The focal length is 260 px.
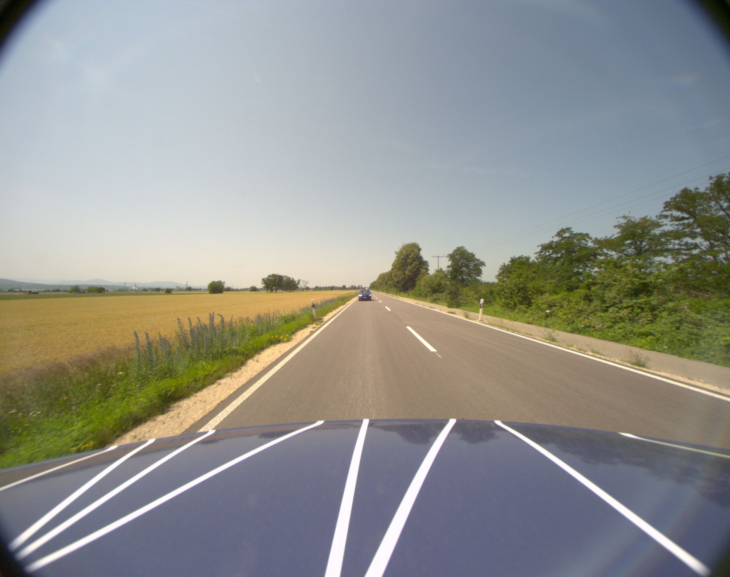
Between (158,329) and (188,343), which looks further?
(158,329)

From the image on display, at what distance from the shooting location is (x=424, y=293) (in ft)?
138

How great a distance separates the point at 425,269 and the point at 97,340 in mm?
68626

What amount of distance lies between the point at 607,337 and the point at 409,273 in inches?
2651

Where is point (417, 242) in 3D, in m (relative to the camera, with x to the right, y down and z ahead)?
(15.61, -14.80, 78.53)

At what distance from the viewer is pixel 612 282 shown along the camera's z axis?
11.3 metres

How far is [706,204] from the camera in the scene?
27.2 m

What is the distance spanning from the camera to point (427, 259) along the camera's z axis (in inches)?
3092

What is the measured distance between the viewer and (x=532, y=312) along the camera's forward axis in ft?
49.5

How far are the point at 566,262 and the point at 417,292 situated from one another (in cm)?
2642

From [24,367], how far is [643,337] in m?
19.1

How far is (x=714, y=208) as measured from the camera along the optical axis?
24.8 metres

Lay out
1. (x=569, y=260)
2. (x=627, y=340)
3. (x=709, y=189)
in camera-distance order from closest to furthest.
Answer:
(x=627, y=340)
(x=709, y=189)
(x=569, y=260)

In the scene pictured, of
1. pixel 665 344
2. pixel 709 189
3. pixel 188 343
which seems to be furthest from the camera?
pixel 709 189

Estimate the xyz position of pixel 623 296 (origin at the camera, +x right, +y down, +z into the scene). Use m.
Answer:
(10.48, 0.20, 10.46)

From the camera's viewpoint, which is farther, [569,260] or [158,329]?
[569,260]

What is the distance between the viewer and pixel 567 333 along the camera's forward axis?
1074 cm

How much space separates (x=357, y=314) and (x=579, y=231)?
152ft

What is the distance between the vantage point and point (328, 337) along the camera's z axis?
8954 mm

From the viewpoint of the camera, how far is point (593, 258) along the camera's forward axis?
45.7 m

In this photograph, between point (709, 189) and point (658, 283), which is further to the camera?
point (709, 189)

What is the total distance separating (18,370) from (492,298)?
25235 mm

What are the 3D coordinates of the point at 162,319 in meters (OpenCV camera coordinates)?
(-15.64, 2.18, 19.62)
